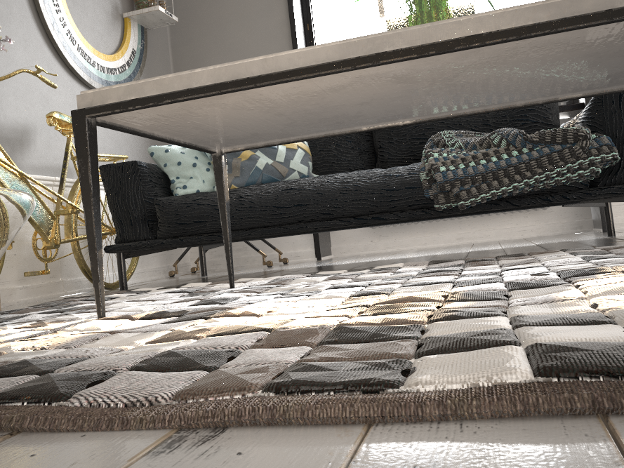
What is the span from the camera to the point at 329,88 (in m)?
1.32

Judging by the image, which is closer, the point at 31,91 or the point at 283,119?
the point at 283,119

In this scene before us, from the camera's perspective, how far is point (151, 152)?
2.86 metres

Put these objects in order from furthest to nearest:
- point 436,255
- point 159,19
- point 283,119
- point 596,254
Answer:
point 159,19 → point 436,255 → point 596,254 → point 283,119

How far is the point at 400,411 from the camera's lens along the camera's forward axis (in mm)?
453

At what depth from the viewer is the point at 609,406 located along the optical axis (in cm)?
42

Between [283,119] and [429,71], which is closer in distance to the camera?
[429,71]

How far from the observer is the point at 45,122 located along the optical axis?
10.2ft

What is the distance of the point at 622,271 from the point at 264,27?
3.64 meters

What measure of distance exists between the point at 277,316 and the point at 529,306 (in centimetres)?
41

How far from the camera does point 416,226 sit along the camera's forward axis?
4.33 meters

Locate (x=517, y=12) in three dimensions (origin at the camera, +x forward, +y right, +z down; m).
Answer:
(1.07, 0.36, -0.39)

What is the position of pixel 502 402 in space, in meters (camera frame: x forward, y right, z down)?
(0.44, 0.13, 0.12)

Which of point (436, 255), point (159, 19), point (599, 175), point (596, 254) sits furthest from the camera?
point (159, 19)

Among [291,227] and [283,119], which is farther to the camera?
[291,227]

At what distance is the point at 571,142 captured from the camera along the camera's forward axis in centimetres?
218

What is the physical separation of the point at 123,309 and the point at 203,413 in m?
1.11

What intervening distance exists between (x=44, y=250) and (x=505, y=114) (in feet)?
7.12

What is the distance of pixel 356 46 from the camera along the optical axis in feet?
3.76

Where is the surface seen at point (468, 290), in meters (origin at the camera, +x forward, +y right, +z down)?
(1.09, 0.27, 0.10)

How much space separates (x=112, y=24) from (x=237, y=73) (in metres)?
2.98

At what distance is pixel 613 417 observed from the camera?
418 millimetres

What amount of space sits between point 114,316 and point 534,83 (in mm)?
1113
